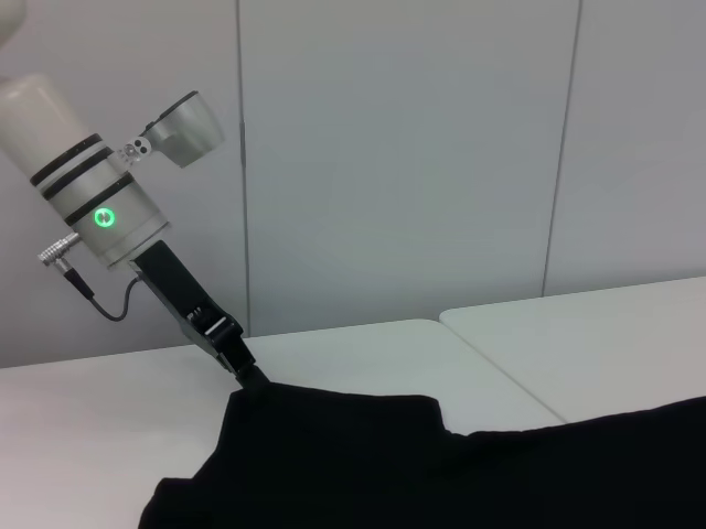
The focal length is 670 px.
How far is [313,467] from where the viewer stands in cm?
49.0

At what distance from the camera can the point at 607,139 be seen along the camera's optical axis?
832mm

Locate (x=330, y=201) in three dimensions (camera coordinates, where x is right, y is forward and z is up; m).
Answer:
(-0.033, 0.757, 0.074)

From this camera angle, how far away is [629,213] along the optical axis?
88.0 cm

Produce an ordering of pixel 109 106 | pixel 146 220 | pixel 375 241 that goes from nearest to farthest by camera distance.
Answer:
1. pixel 146 220
2. pixel 109 106
3. pixel 375 241

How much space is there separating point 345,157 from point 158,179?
20.2cm

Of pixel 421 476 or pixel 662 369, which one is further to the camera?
pixel 662 369

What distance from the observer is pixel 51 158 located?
420mm

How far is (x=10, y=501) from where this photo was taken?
459 millimetres

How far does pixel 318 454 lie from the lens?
1.655ft

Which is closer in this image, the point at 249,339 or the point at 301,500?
the point at 301,500

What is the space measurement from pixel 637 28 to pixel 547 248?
0.279 meters

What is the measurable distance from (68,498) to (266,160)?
0.388 metres

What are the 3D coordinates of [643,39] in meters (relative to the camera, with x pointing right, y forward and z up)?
(0.334, 0.794, 0.268)

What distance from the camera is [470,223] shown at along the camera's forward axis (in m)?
0.820

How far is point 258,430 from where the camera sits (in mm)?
523

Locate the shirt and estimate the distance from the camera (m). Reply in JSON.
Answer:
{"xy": [441, 463], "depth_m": 0.500}

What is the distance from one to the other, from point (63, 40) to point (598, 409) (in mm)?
594
